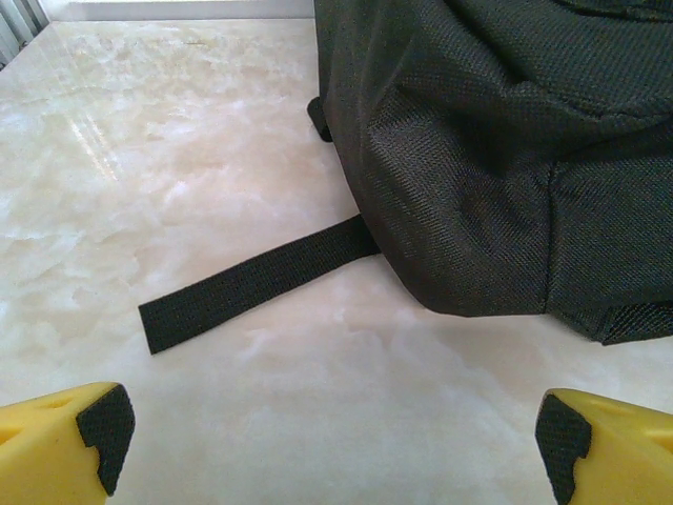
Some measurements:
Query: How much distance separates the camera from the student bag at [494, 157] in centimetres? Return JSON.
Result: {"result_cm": 12.0}
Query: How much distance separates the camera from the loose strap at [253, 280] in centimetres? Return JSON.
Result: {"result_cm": 18.8}
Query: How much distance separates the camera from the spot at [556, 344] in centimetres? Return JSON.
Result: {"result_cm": 16.5}
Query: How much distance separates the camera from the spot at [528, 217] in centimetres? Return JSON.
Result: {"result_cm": 12.6}
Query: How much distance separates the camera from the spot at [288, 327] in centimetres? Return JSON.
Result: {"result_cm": 17.4}
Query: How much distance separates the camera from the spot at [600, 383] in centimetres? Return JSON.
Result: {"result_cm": 15.4}
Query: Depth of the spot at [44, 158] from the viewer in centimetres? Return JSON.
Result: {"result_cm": 25.2}
